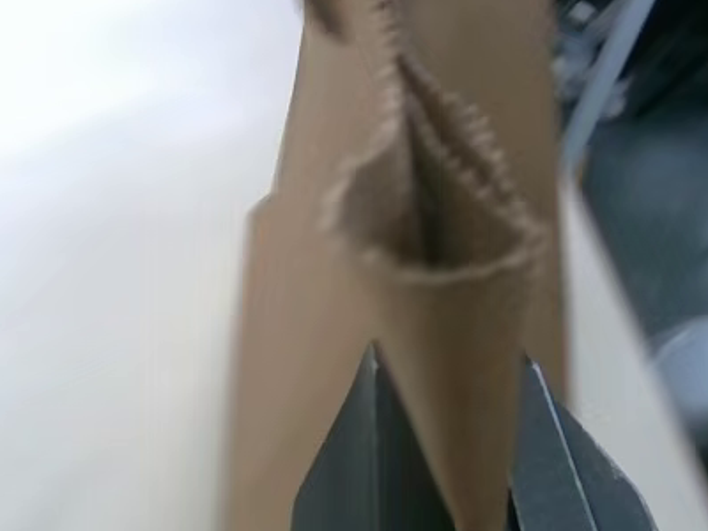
### please estimate depth for pixel (335, 432)
Report lengths in cm.
approximately 7.5cm

### Depth of pixel (330, 438) from the viewer? Report lengths in cm.
approximately 7.6cm

### Give me the direct distance from pixel (377, 425) to pixel (399, 446). Report lengths in cm.
approximately 0.3cm

